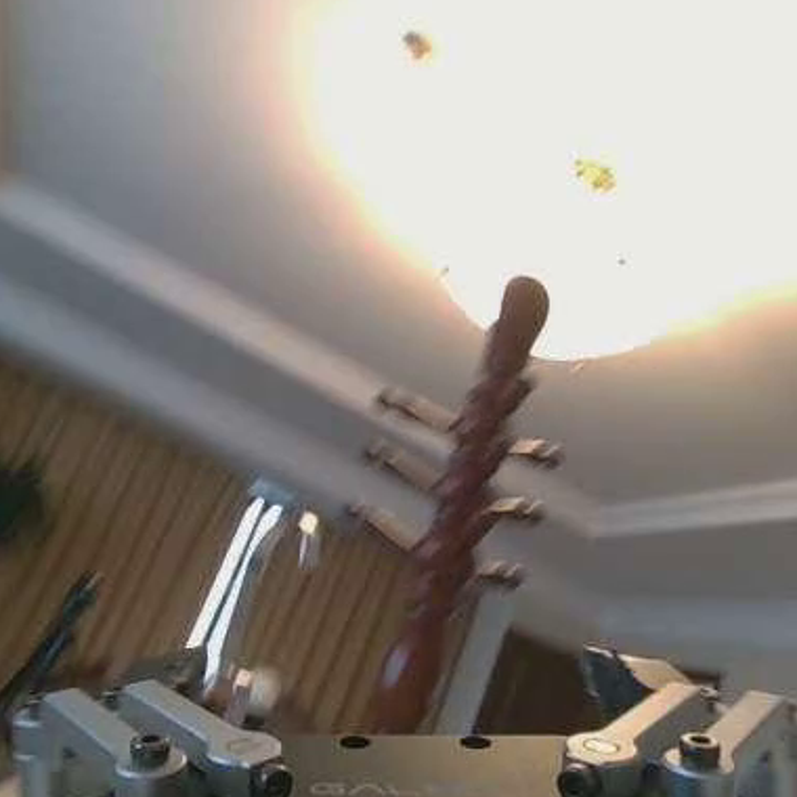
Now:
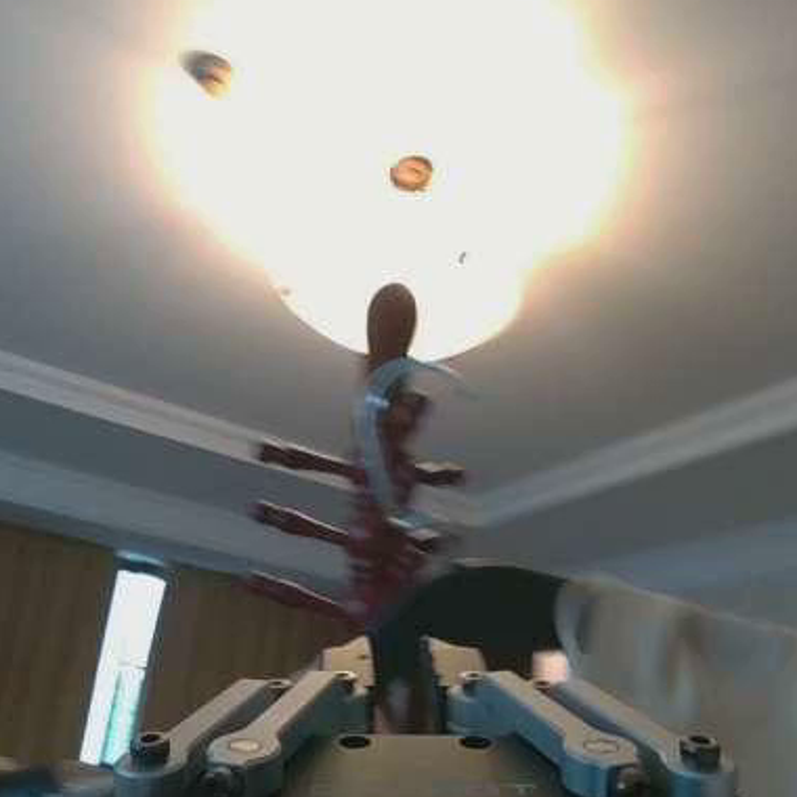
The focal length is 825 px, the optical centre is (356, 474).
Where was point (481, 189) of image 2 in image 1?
[659, 199]
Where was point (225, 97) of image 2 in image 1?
[427, 69]
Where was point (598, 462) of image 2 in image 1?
[732, 495]
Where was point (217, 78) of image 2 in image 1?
[423, 54]
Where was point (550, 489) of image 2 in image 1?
[676, 512]
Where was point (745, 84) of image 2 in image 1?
out of view
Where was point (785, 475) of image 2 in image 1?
out of view
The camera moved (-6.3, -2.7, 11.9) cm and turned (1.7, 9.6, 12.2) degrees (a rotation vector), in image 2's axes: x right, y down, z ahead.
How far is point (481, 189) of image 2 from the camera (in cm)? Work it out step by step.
Same point in image 1: (659, 199)
Lens distortion: small
Without the rotation = (659, 199) rotated by (-1.7, -9.6, -12.2) degrees = (451, 195)
Parallax in x = 451 − 481 = -30 px
Pixels from centre = 451 − 356 = 95 px
Depth = (focal length × move right − pixels from centre × move ahead) / parallax = (825 × (-6.3) − 95 × 11.9) / (-30) = (-5197.5 − 1130.5) / (-30) = -6328 / (-30) = 210.9 cm
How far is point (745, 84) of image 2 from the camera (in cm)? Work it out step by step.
Same point in image 1: out of view, so can't triangulate
Depth by eye ≈ 173.2 cm
